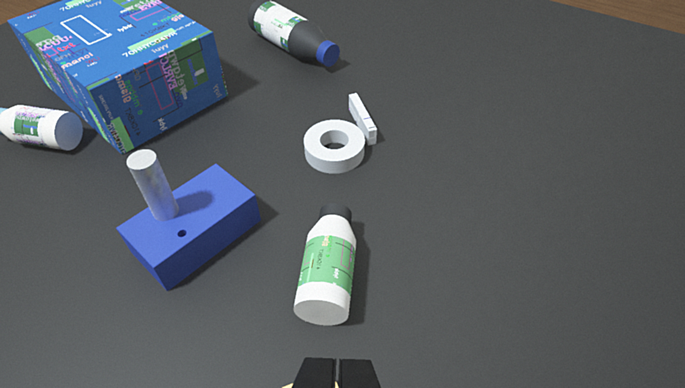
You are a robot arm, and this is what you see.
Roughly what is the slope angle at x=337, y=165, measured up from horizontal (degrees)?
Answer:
Around 90 degrees
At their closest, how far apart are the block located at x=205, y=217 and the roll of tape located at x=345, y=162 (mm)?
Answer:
Around 85mm
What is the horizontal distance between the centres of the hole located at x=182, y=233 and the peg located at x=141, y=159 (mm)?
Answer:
Around 31mm
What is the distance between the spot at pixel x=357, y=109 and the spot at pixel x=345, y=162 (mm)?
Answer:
Around 79mm
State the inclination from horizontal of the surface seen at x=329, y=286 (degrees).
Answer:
Around 15 degrees
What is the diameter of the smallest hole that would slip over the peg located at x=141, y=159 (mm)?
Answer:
Around 22mm
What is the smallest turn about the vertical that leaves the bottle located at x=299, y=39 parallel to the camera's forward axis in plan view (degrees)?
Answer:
Around 44 degrees
